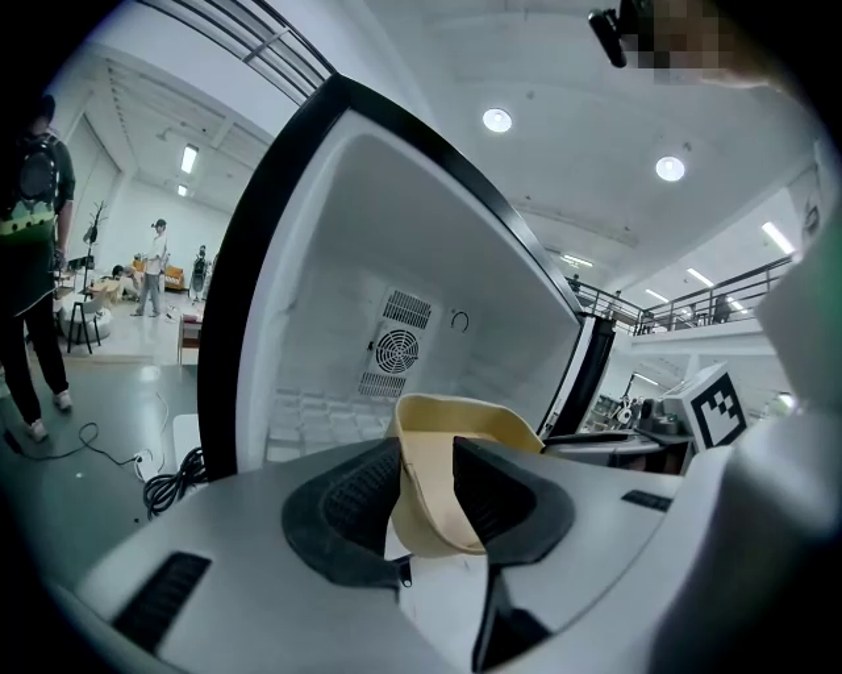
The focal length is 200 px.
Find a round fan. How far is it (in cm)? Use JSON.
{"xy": [396, 354], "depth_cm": 34.2}
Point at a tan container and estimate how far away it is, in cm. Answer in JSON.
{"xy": [430, 478], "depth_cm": 12.6}
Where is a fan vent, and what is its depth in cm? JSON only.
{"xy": [404, 307], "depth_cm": 34.0}
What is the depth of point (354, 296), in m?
0.291
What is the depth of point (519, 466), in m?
0.064
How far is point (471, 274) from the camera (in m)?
0.241
